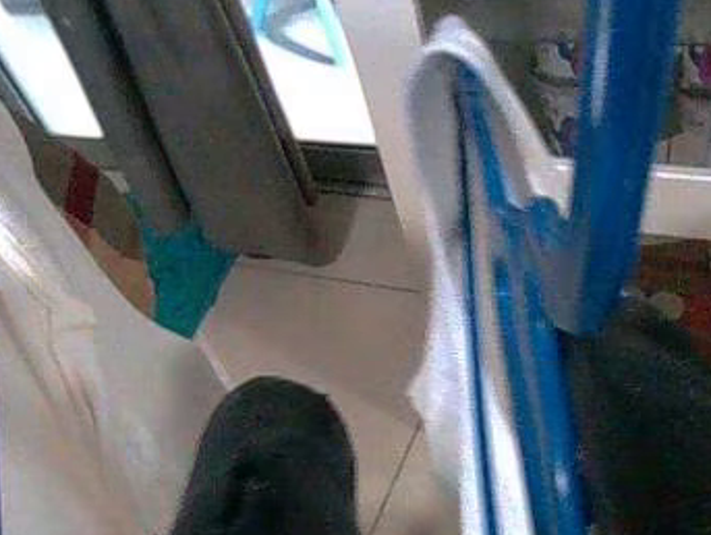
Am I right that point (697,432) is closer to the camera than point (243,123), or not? yes
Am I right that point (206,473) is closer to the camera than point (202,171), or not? yes
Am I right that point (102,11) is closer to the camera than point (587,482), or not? no
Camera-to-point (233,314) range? about 41.4 inches
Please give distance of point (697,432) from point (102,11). about 43.6 inches
